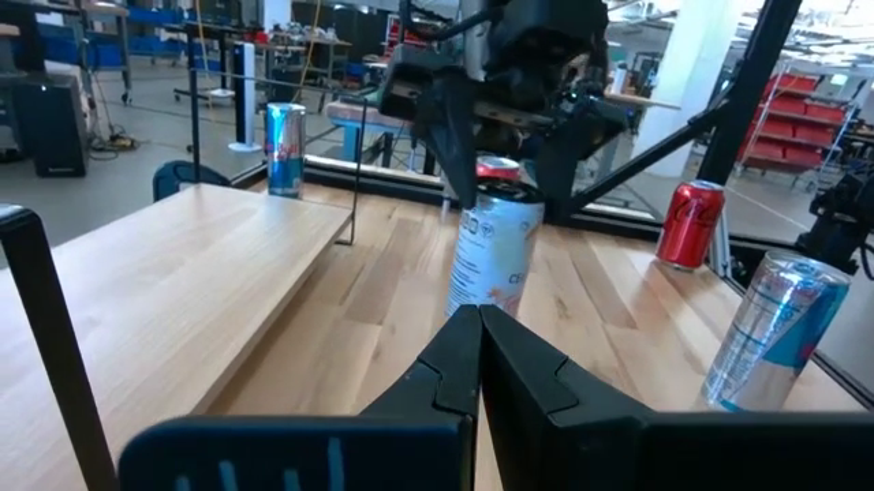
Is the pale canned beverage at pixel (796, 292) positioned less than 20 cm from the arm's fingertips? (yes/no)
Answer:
No
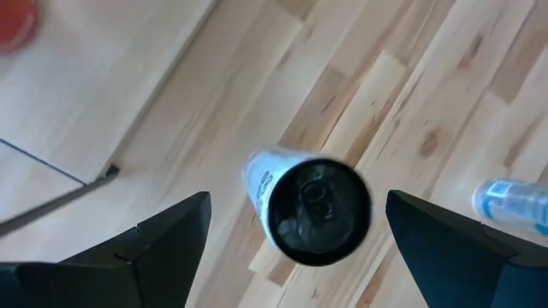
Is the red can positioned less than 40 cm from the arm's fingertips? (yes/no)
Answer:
Yes
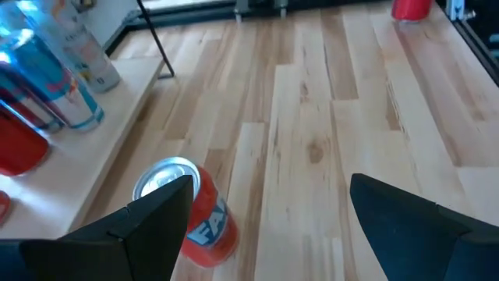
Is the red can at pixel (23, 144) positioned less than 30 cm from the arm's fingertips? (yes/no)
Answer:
No
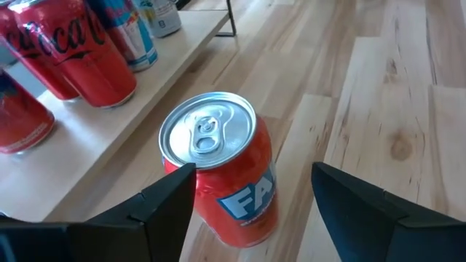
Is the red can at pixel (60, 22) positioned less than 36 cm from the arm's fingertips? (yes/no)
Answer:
Yes
